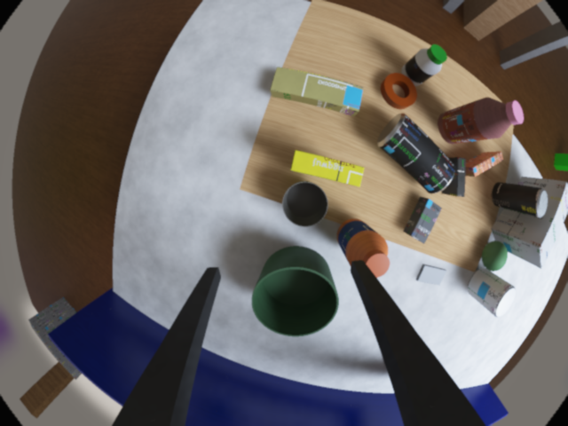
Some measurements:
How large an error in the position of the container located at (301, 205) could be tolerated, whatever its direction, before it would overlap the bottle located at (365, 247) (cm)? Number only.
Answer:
4.3
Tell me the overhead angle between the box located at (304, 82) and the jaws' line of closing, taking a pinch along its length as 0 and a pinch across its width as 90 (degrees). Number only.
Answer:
16
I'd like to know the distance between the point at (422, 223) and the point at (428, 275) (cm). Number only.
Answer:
12.4
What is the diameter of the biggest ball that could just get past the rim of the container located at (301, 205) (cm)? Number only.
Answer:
5.8
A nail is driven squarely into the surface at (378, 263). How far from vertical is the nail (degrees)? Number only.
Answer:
0
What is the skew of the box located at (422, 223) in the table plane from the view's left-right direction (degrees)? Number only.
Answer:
65
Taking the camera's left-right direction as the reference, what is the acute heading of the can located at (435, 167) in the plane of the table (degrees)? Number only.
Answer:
35
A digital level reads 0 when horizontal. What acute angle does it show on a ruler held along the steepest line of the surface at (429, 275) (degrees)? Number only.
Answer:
0
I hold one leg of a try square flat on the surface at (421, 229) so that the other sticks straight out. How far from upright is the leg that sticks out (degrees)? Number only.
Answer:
1
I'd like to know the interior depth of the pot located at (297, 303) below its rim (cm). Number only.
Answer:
8.0
